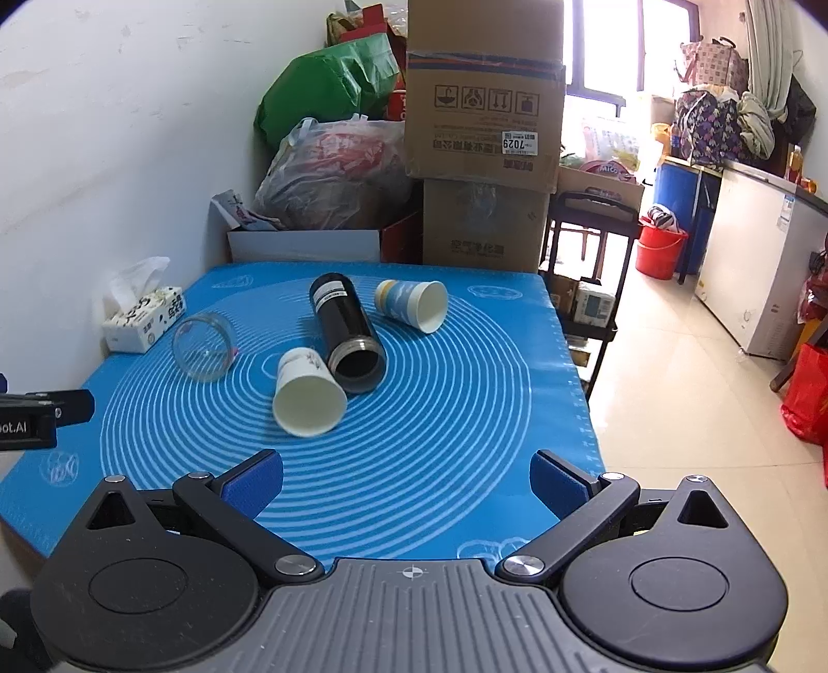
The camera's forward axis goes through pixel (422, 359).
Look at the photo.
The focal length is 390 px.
Operator: Taking the camera as the origin, where is the black flask? Express it as x, y, z in m along x right, y down, z forward.
Robot: (-0.070, -0.032, 0.406)
